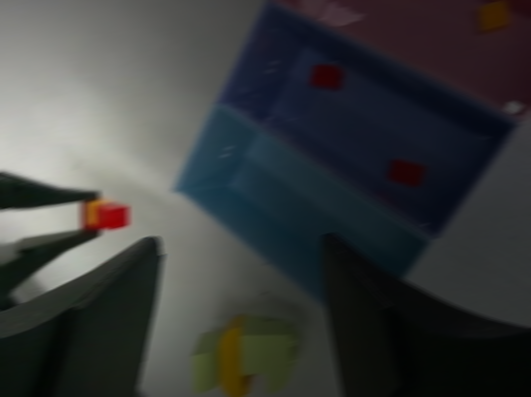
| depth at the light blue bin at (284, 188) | 346mm |
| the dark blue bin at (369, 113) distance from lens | 311mm |
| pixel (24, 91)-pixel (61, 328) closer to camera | pixel (61, 328) |
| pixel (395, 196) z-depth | 292mm |
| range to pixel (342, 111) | 320mm |
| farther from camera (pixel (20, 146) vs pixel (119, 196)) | pixel (20, 146) |
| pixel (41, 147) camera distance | 486mm |
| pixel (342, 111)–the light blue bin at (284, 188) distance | 77mm |
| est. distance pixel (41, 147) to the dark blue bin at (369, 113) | 385mm |
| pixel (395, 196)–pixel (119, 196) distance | 281mm |
